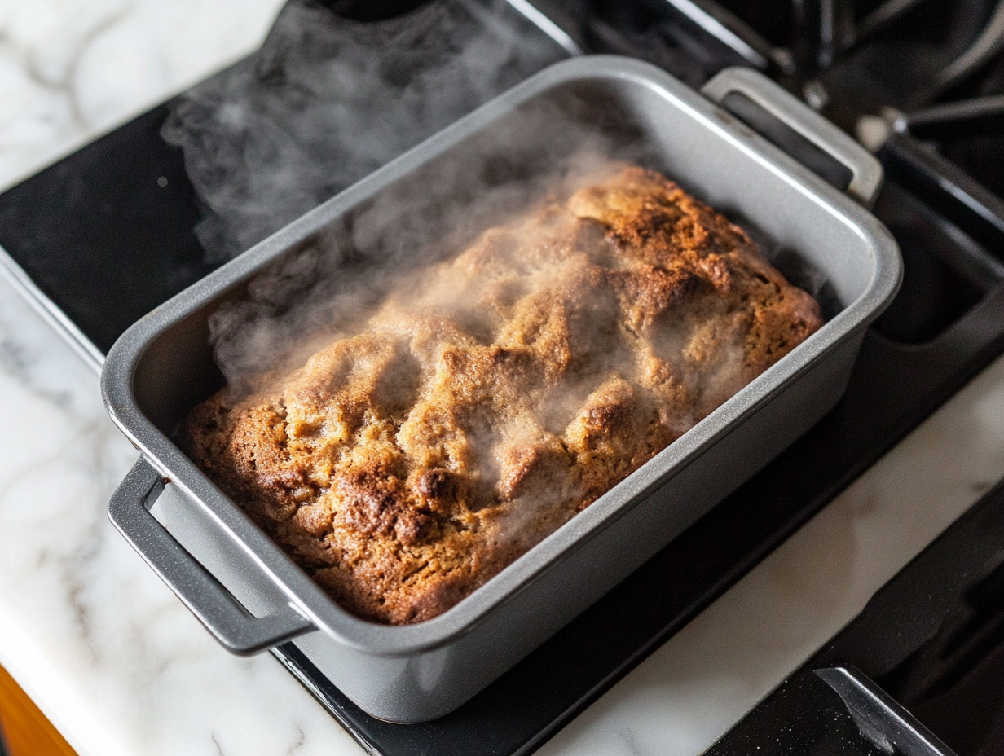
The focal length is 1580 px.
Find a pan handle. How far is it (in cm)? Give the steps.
Position in the image: (193, 571)
Edges: (116, 489), (267, 648)
Size in the image = √((267 - 116)² + (648 - 489)²) = 219 px
True size ≈ 6.7 cm
Depth = focal length × true size / size in the image = 1580 × 6.7 / 219 = 48.3 cm
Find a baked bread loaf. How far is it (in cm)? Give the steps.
Position in the image: (502, 393)
Edges: (261, 523), (758, 252)
Size in the image = √((758 - 261)² + (523 - 252)²) = 566 px
True size ≈ 19.3 cm
Depth = focal length × true size / size in the image = 1580 × 19.3 / 566 = 53.9 cm
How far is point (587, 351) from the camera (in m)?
0.548
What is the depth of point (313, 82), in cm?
68.3
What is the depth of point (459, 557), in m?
0.508
